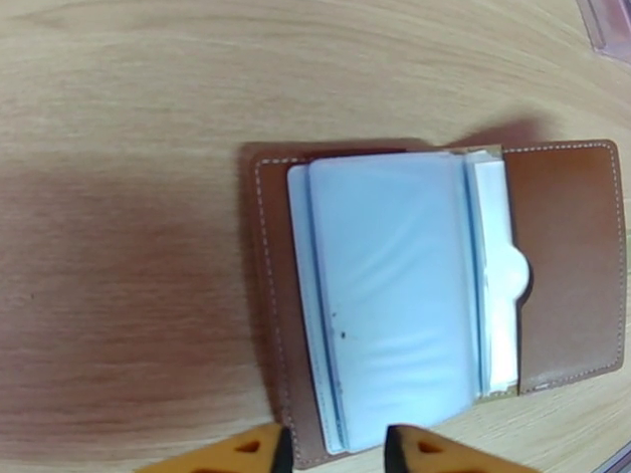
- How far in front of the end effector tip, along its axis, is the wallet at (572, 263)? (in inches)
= 2.8
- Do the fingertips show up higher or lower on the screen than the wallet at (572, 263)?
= lower
